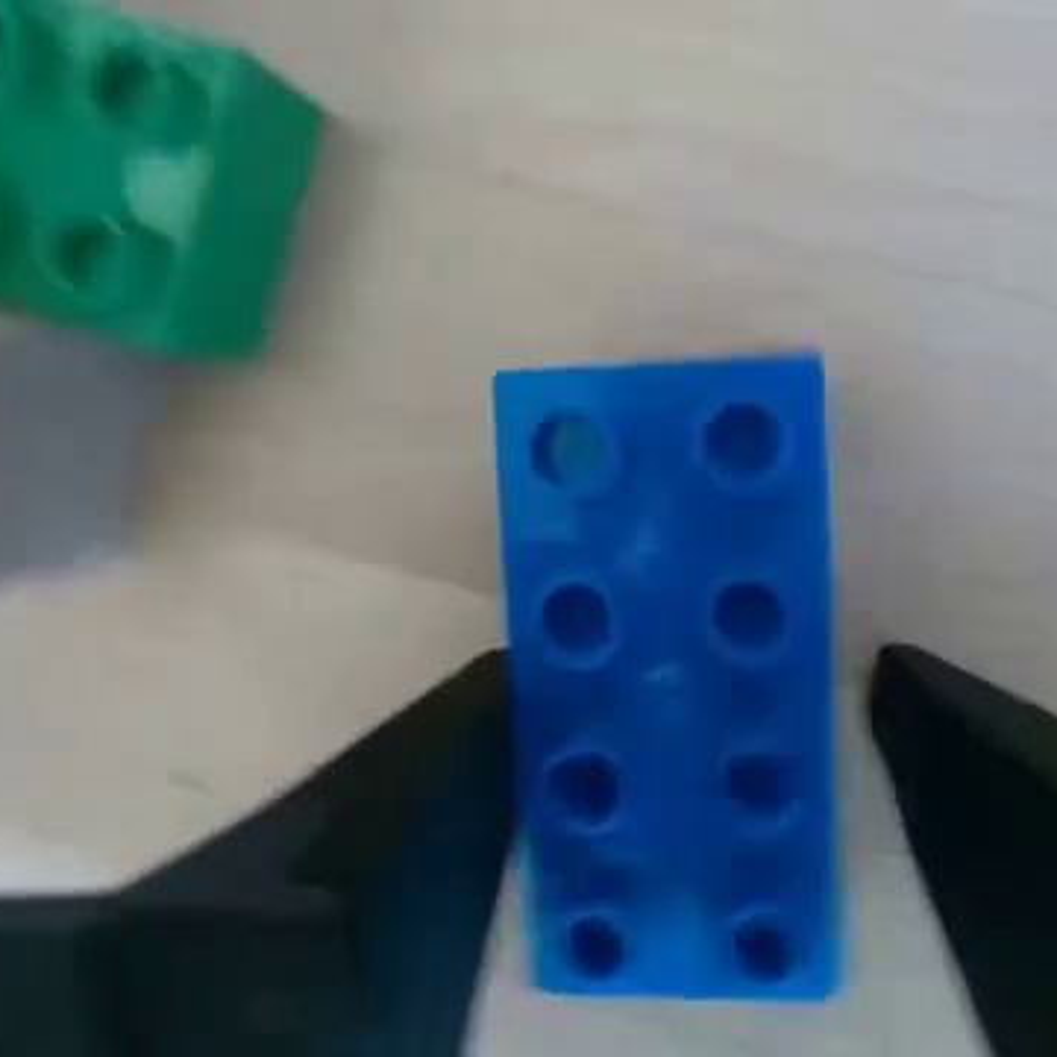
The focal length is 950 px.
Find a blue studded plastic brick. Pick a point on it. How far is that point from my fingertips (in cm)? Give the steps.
Where the fingertips would meet: pixel (724, 682), depth: about 10.9 cm
Blue studded plastic brick: pixel (662, 665), depth: about 9.3 cm
Forward = object depth - fingertip depth = 9.3 - 10.9 = -1.6 cm
Right of the fingertips: about -0.8 cm
Down from the fingertips: about -0.4 cm
Distance = sqrt(forward^2 + right^2 + down^2) = sqrt((-1.6)^2 + (-0.8)^2 + (-0.4)^2) = 1.8 cm
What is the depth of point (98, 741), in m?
0.125
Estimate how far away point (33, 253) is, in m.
0.098
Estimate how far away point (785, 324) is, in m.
0.106
